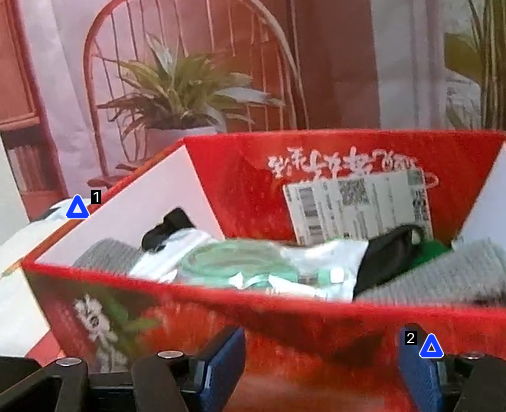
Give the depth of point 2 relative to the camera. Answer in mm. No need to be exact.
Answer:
Approximately 106 mm
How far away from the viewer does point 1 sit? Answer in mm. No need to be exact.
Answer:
Approximately 722 mm
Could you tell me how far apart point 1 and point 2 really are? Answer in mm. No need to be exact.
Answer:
Approximately 700 mm
